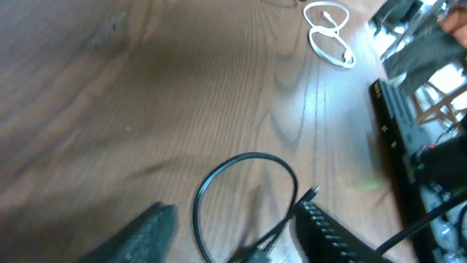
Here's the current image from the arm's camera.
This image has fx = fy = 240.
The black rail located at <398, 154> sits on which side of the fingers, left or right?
right

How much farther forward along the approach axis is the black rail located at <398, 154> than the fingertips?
228 millimetres

